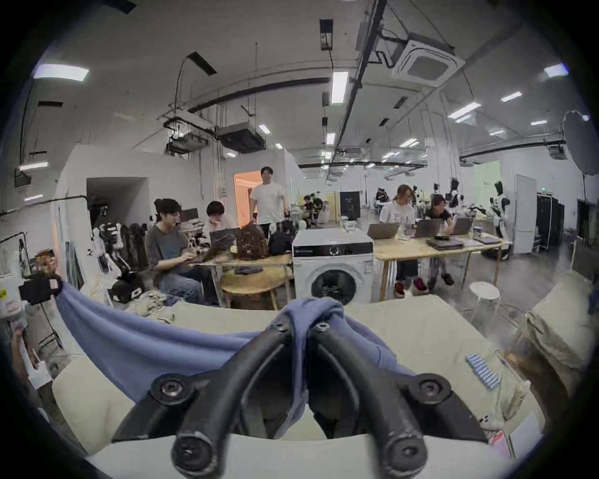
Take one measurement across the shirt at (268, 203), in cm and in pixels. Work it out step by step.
True size: about 63.6 cm
Edge pixels: (266, 184), (270, 222)
Size in pixels = sqrt((270 - 266)^2 + (222 - 184)^2) = 38 px
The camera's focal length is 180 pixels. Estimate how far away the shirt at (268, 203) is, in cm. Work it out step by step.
Distance = focal length * true size / size in pixels = 180 * 63.6 / 38 = 301.3 cm
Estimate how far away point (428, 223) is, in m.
1.387
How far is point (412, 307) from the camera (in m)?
0.787
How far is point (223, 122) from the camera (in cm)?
491.1
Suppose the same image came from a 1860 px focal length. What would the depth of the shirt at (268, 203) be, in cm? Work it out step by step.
Distance = focal length * true size / size in pixels = 1860 * 63.6 / 38 = 3113.1 cm
